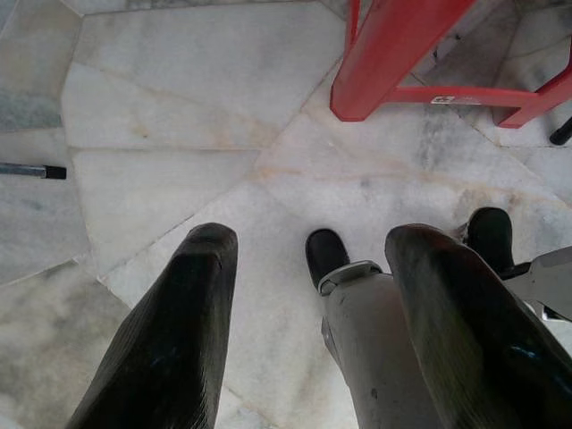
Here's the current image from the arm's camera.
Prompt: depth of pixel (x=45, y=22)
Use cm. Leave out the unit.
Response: 62.7

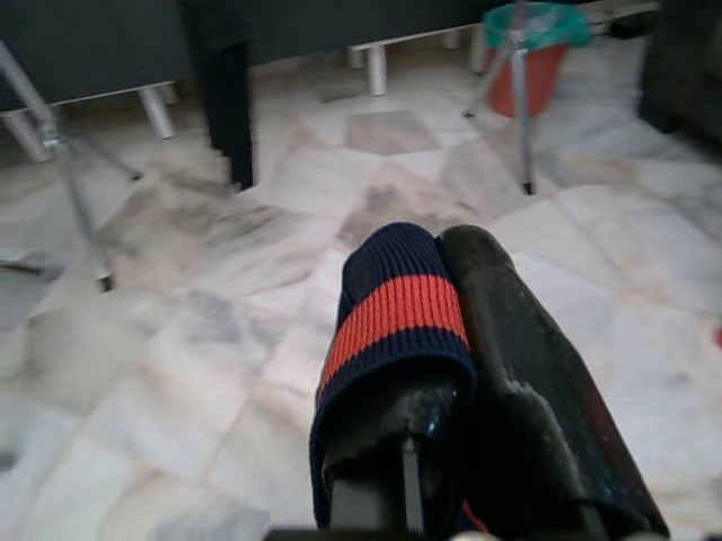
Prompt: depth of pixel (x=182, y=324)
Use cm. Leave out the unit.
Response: 93.5

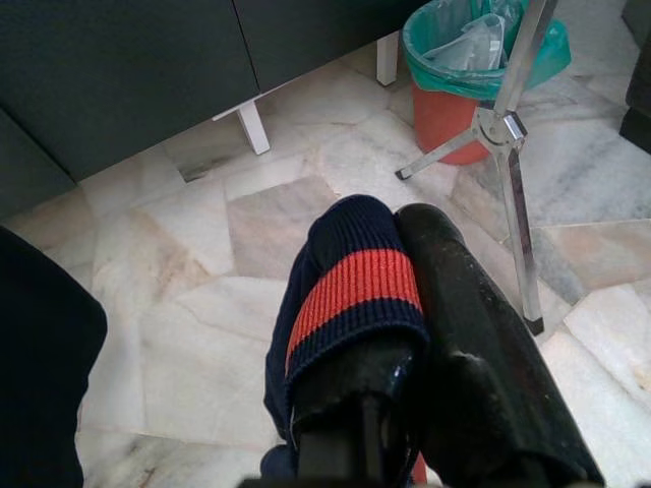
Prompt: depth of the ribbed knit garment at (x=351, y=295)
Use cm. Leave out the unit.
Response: 6.0

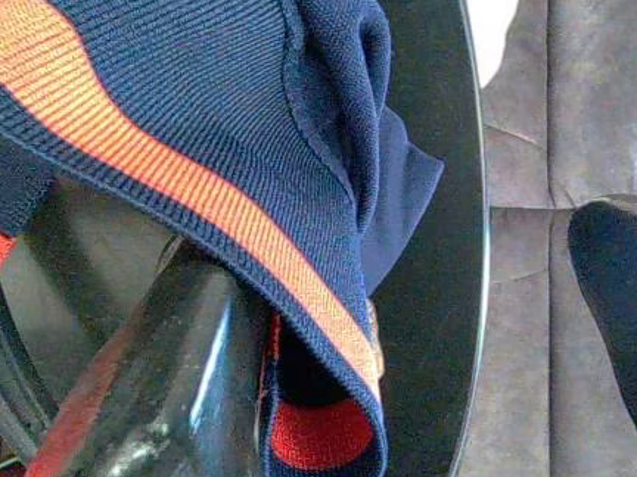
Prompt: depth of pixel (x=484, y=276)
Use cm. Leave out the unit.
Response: 37.8

